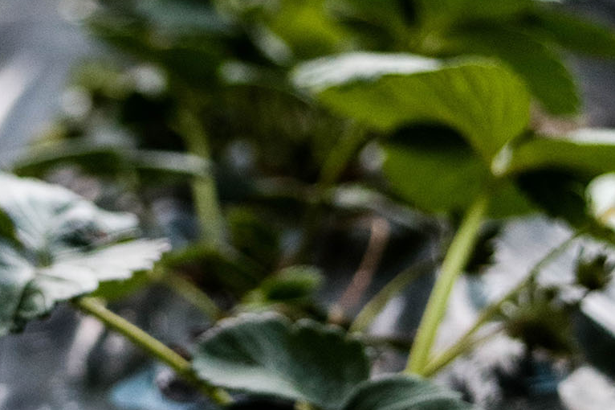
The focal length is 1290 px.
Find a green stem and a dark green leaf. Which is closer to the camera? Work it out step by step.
Green stem: pixel (447, 280), depth: about 31.4 cm
Dark green leaf: pixel (10, 279), depth: about 26.8 cm
Compare the depths: 26.8 < 31.4
Closer to the camera: dark green leaf
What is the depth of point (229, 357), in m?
0.281
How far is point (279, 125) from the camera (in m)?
0.463
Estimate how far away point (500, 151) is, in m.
0.320
